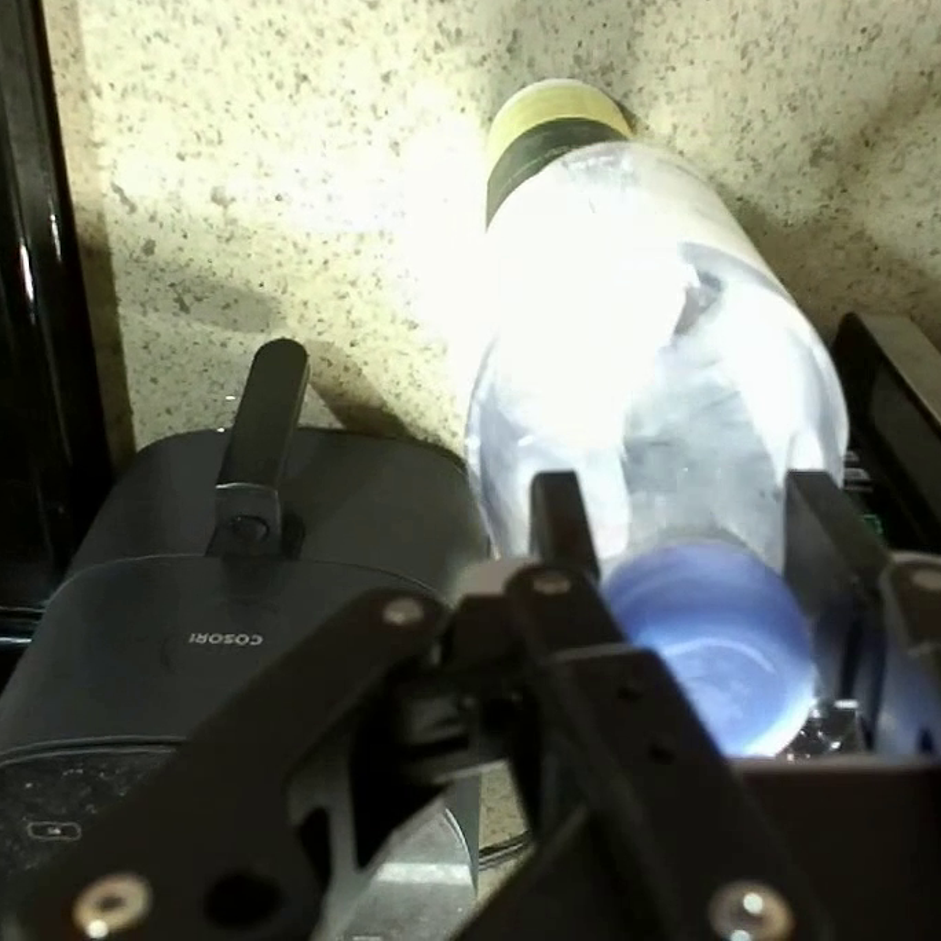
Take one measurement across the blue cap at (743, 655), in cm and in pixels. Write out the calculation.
True size ≈ 3.4 cm
Endpoints: (656, 549), (801, 725)
Size in the image = √((801 - 656)² + (725 - 549)²) = 228 px
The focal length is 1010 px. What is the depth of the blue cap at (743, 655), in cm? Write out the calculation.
Distance = focal length · true size / size in the image = 1010 · 3.4 / 228 = 15.1 cm
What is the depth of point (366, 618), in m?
0.116
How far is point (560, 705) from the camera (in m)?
0.096
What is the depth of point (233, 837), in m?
0.086
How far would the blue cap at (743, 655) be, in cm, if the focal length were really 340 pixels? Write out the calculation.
Distance = focal length · true size / size in the image = 340 · 3.4 / 228 = 5.1 cm
